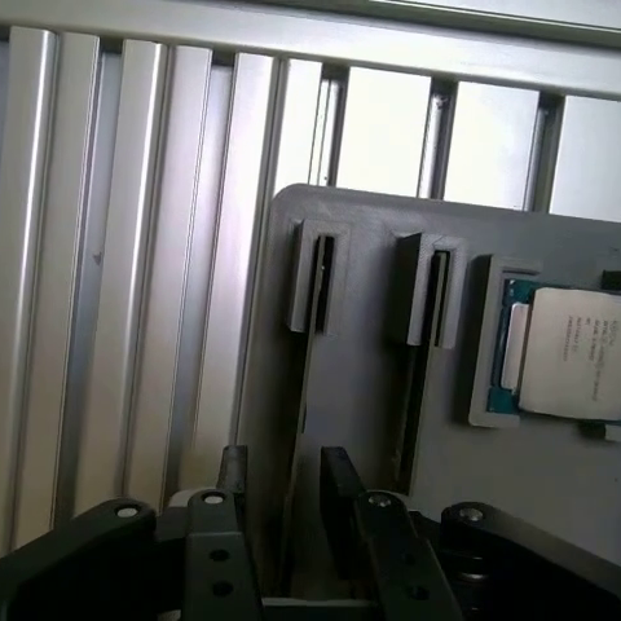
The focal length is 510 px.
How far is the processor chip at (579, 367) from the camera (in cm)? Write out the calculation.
Real span ≈ 4.2 cm
Endpoints: (572, 417), (591, 291)
Span in the image = √((591 − 572)² + (417 − 291)²) = 127 px
Distance = focal length × real span / span in the image = 510 × 4.2 / 127 = 16.9 cm
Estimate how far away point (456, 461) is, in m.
0.18
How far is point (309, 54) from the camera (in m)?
0.18
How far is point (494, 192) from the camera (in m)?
0.18
